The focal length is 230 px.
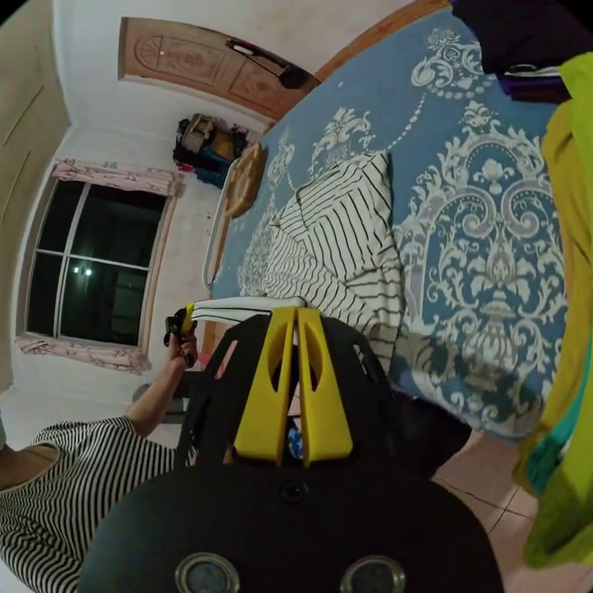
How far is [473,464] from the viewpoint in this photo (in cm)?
75.8

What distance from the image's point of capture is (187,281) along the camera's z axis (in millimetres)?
4768

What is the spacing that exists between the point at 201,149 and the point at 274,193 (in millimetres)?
3752

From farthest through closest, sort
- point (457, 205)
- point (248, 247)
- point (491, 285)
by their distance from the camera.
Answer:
point (248, 247) > point (457, 205) > point (491, 285)

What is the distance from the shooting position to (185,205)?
460.8cm

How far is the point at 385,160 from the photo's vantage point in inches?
23.30

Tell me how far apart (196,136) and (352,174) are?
434.4 cm

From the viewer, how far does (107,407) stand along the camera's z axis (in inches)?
140.18

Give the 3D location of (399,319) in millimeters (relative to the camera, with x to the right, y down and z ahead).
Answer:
(236, 50, 497)

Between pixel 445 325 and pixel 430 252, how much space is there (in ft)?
0.549

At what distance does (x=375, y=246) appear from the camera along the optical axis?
1.937 feet

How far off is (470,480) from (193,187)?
6123 millimetres

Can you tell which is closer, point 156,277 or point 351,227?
point 351,227

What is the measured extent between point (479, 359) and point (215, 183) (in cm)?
567.1

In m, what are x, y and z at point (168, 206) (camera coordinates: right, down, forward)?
(-2.779, -2.014, 4.411)

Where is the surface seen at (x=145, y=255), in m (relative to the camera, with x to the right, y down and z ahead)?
(-3.338, -0.965, 4.444)

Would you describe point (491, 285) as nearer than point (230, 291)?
Yes

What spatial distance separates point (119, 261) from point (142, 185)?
1.714 metres

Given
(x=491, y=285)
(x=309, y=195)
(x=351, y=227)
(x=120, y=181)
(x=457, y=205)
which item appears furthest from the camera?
(x=120, y=181)

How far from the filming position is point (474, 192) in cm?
38.4

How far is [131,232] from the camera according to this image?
4.223m

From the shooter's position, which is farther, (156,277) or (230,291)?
(156,277)

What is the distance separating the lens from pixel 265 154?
1.579m
